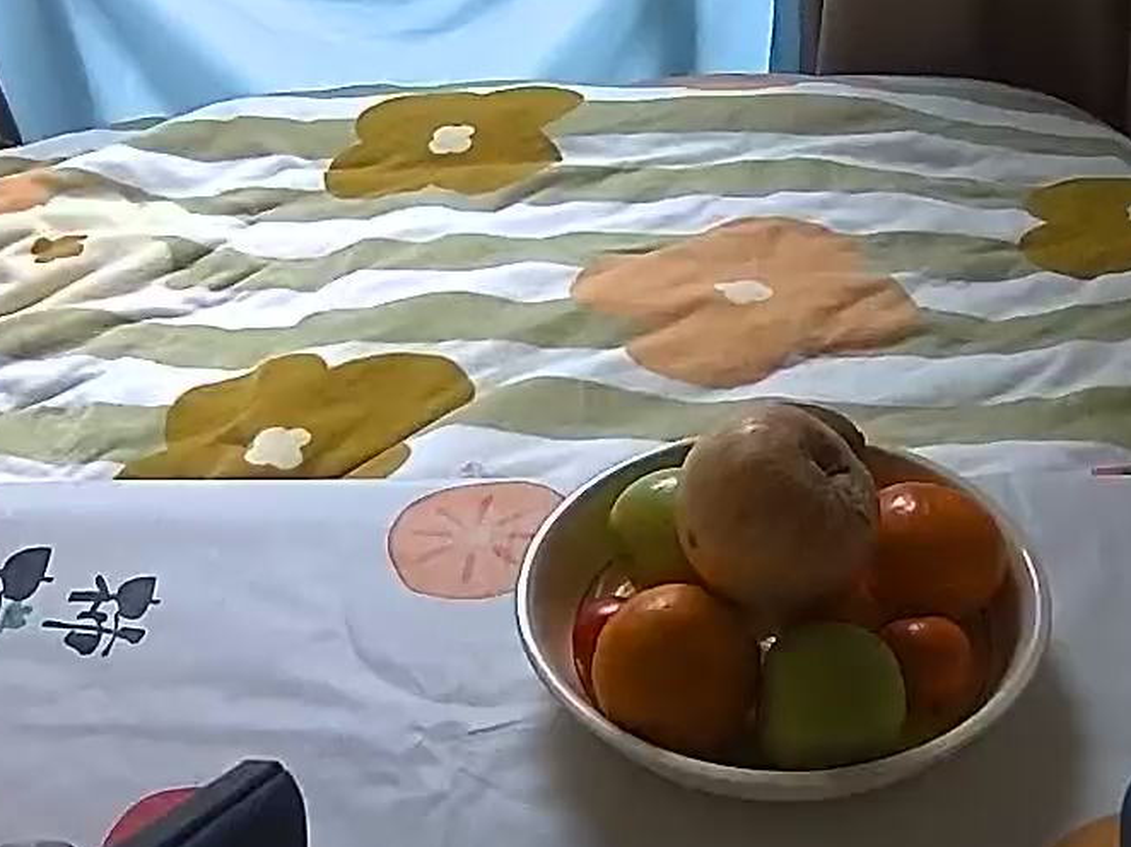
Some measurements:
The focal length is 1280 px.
Which way the bowl near (x=568, y=552) moves to reach the green apple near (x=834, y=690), left or right in the image: right.
In image terms, the vertical direction the bowl near (x=568, y=552) must move to reach the green apple is down.
